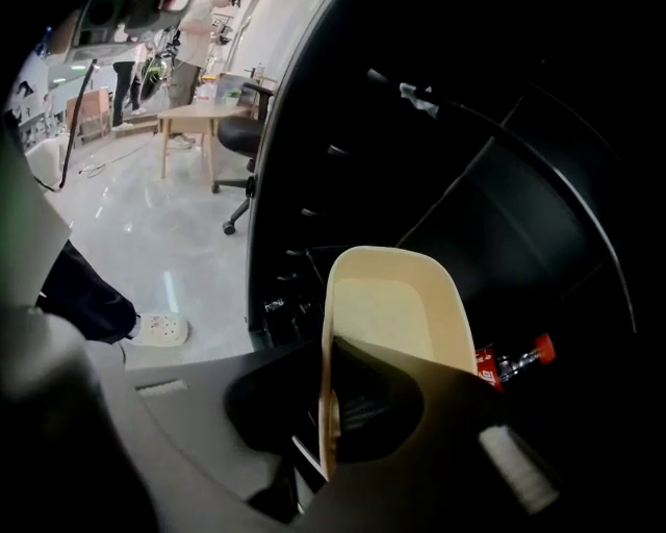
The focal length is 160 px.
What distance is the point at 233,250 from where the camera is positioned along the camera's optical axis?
2.015 feet

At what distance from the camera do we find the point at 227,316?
0.47 meters

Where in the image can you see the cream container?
(391,309)

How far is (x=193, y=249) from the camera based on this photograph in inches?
21.53

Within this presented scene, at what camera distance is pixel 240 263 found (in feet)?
1.95

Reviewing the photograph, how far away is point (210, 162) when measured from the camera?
737 millimetres

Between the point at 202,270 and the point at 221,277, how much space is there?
0.09 metres

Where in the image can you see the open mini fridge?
[501, 224]

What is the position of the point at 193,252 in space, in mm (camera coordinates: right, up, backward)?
(-590, 42, -541)

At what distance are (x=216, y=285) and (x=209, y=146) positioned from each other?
83.2 centimetres

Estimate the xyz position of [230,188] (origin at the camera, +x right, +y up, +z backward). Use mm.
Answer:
(-614, 445, -808)

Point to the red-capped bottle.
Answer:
(517, 358)

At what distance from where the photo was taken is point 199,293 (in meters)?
0.48

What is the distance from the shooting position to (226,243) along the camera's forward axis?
2.026 feet

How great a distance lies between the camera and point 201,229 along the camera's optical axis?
0.61m
